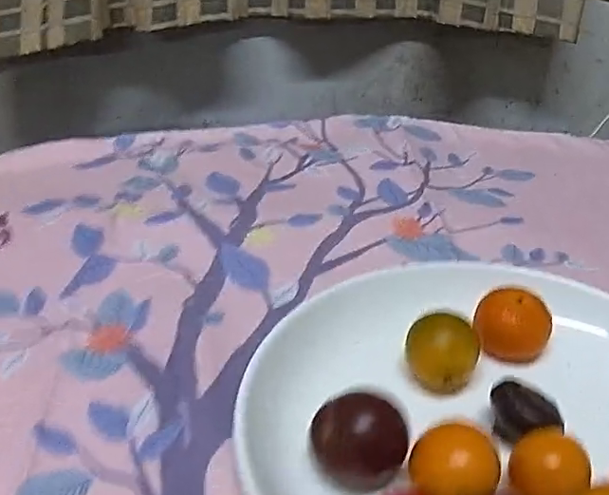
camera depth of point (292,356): 11.1 inches
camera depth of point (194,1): 32.9 inches
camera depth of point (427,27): 39.5 inches
